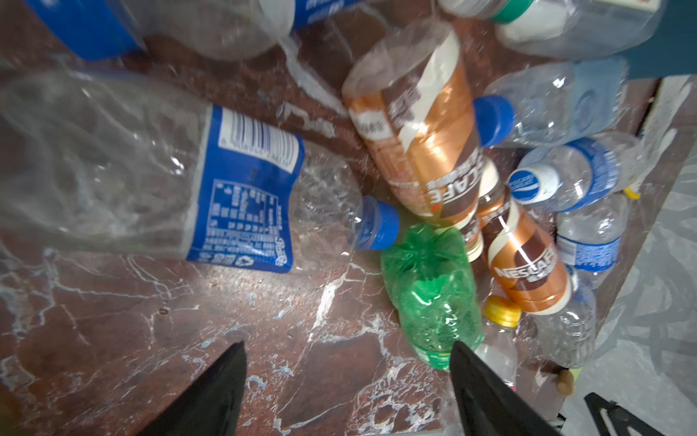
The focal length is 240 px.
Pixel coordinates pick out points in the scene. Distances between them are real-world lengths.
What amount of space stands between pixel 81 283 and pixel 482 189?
0.244 metres

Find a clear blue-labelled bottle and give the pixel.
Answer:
(151,181)

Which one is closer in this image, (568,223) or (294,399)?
(294,399)

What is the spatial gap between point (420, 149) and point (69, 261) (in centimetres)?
16.8

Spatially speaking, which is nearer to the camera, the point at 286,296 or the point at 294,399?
the point at 286,296

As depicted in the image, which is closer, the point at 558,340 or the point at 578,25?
the point at 578,25

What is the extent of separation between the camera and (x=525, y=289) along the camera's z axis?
220 millimetres

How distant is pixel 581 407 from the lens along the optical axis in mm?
576

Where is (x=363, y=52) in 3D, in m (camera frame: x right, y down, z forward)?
(0.010, -0.094, 0.149)

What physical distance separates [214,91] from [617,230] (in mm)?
411

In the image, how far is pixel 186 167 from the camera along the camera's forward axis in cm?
8.6

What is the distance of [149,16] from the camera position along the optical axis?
80 mm

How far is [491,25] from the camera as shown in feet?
0.627

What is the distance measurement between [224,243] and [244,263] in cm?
1.3

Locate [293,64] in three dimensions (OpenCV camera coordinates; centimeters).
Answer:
(-2.9, -7.8, 13.3)

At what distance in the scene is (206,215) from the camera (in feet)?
0.283

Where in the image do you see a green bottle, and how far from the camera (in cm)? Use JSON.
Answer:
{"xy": [430, 286], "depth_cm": 14.4}

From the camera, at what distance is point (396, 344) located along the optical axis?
23.1cm

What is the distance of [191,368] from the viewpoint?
147mm
